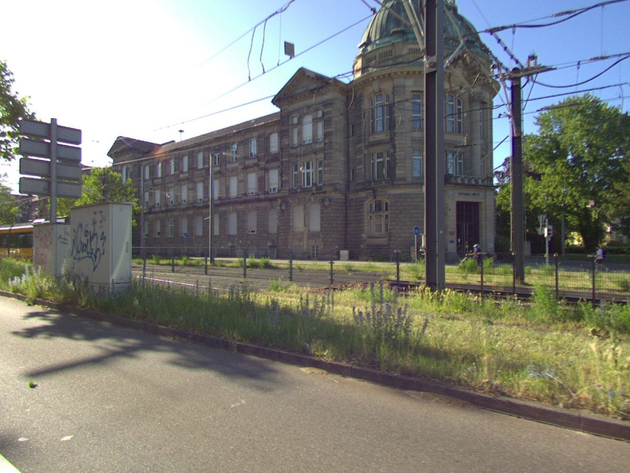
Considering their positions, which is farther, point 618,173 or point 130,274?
point 618,173

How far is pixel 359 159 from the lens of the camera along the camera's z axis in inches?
1661

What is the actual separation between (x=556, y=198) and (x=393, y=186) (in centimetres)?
4314

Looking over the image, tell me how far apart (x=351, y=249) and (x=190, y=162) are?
28804mm

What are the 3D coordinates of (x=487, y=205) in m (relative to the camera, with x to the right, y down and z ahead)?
(15.75, -2.78, 40.56)

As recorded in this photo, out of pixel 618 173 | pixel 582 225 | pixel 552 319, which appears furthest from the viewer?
pixel 582 225

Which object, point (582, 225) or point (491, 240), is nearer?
point (491, 240)

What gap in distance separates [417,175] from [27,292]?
3749 cm

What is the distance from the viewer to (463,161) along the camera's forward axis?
4260 cm

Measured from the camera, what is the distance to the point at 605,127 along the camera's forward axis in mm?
57158

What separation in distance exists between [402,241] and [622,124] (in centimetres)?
4066

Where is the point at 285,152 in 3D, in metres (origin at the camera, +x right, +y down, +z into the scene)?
(-3.31, -8.89, 46.23)

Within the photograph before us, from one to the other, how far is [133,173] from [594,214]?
69552 mm

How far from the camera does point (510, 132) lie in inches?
608

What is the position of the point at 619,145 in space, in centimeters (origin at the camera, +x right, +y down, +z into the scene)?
(4030, -1177, 6031)

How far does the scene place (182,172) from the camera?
59.9 meters

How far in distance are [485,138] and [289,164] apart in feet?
65.4

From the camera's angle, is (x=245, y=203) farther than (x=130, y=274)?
Yes

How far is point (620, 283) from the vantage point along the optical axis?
14282mm

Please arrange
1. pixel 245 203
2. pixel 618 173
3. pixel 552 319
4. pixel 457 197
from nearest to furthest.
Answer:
pixel 552 319, pixel 457 197, pixel 245 203, pixel 618 173

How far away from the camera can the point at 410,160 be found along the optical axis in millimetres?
39787

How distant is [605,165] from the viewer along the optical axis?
58.5m

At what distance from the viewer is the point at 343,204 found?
141ft
